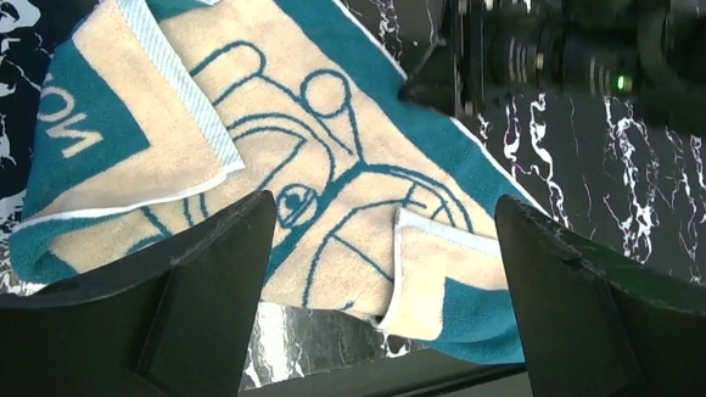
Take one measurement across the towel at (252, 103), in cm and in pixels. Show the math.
Real size ≈ 36.3 cm
Endpoints: (49, 67), (480, 145)
Size in pixels = √((480 - 49)² + (145 - 67)²) = 438 px
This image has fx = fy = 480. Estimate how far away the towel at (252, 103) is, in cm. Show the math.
Depth = focal length × real size / size in pixels = 480 × 36.3 / 438 = 39.8 cm
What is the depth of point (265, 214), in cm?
14.2
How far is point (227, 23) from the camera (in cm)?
39.5
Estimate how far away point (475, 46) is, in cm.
34.8
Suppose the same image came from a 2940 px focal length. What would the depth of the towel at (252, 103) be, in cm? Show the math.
Depth = focal length × real size / size in pixels = 2940 × 36.3 / 438 = 243.7 cm
